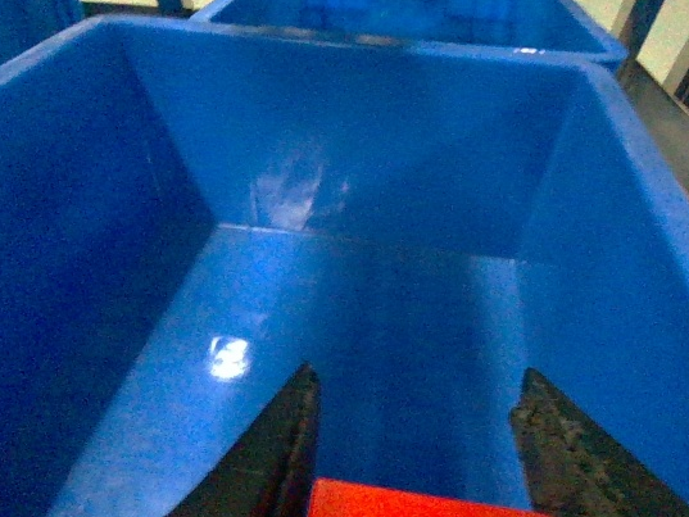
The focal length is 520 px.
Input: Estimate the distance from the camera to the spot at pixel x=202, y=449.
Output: 12.2 inches
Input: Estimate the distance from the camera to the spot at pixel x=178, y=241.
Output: 17.8 inches
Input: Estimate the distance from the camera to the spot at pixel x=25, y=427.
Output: 12.6 inches
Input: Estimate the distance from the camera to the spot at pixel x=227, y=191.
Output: 17.6 inches
